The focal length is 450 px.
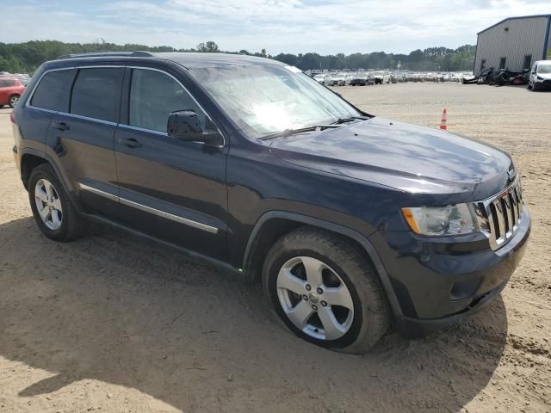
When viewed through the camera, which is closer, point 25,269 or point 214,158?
point 214,158

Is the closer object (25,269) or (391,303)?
(391,303)

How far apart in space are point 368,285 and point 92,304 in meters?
2.20

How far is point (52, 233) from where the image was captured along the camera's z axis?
4633mm

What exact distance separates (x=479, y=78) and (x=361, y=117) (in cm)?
4361

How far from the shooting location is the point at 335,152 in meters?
2.87

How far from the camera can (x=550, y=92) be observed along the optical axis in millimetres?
25125

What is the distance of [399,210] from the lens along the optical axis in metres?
2.42

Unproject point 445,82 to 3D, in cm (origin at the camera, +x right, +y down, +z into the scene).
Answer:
(2273, -1663, 6066)

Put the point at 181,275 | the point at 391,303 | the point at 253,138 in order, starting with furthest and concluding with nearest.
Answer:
the point at 181,275 → the point at 253,138 → the point at 391,303

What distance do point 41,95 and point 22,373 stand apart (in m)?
2.90

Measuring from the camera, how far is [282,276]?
9.61 feet

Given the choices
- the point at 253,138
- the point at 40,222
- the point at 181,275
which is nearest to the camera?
the point at 253,138

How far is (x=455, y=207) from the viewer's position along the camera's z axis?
246cm

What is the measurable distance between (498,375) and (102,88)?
370 centimetres

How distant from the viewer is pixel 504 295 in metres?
3.51

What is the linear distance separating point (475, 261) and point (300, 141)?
1324 millimetres

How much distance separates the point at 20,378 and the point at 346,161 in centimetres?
237

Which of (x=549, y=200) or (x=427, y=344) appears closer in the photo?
(x=427, y=344)

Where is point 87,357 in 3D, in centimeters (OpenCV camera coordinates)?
(-120, 96, 290)

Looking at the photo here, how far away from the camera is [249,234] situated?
2988 mm

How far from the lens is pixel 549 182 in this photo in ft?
20.5

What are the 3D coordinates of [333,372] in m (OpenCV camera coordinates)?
(0.35, 1.00, 2.74)
